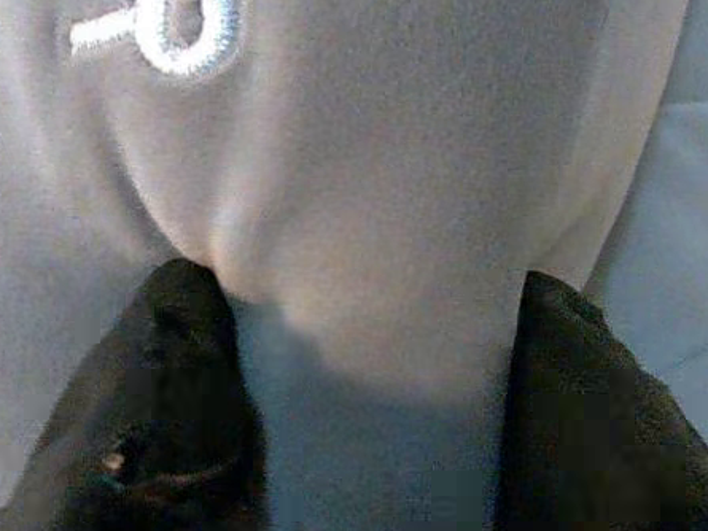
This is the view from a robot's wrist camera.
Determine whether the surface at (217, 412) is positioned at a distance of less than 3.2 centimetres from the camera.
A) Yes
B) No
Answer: B
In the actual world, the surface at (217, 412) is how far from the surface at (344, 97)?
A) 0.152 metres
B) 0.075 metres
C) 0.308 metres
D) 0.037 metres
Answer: D
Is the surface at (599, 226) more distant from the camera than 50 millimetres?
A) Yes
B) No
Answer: A
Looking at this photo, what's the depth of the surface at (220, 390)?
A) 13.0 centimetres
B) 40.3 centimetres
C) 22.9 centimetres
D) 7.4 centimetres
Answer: D
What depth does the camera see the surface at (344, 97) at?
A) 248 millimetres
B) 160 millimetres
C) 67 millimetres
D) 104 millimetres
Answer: C
